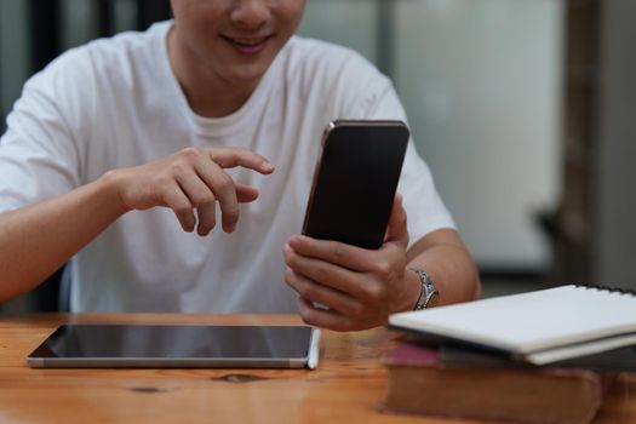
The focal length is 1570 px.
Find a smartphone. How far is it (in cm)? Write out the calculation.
Pixel: (356, 182)
Endpoints: (336, 240), (377, 121)
Apparent size = √((377 − 336)² + (240 − 121)²) = 126 px
Physical size ≈ 11.1 cm
Depth = focal length × physical size / apparent size = 1570 × 11.1 / 126 = 138.3 cm
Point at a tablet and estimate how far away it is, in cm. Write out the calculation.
Pixel: (177, 347)
Endpoints: (27, 359), (318, 347)
Apparent size = √((318 − 27)² + (359 − 347)²) = 291 px
Physical size ≈ 26.6 cm
Depth = focal length × physical size / apparent size = 1570 × 26.6 / 291 = 143.5 cm
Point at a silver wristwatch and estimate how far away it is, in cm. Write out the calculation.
Pixel: (425, 291)
Endpoints: (420, 269), (429, 307)
Apparent size = √((429 − 420)² + (307 − 269)²) = 39 px
Physical size ≈ 3.8 cm
Depth = focal length × physical size / apparent size = 1570 × 3.8 / 39 = 153.0 cm
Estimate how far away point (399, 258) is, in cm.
145.4
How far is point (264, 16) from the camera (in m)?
1.755
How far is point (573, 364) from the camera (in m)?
1.226
